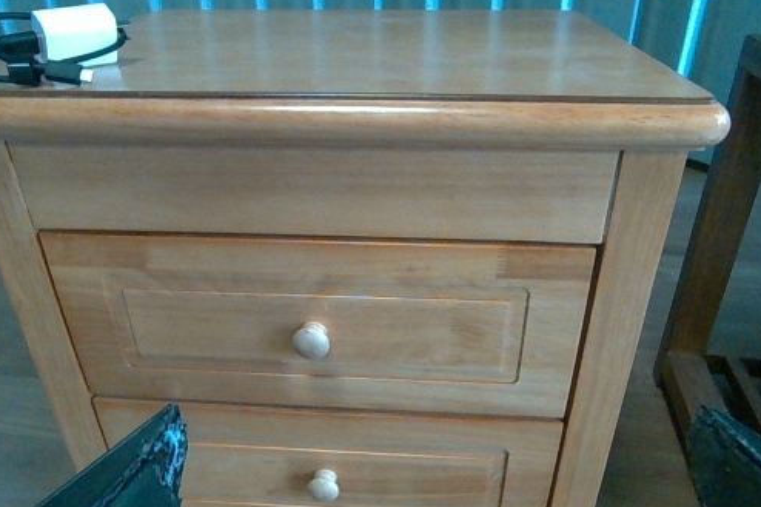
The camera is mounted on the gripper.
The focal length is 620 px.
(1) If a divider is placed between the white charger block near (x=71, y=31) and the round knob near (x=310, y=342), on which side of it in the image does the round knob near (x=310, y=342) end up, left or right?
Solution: right
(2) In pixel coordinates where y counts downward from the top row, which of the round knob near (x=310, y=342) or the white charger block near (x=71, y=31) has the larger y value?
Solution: the round knob
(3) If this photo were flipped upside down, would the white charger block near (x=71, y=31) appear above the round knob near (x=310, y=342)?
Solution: no
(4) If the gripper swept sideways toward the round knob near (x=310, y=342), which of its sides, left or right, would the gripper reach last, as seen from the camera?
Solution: left
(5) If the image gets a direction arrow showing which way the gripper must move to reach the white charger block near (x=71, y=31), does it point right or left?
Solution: left
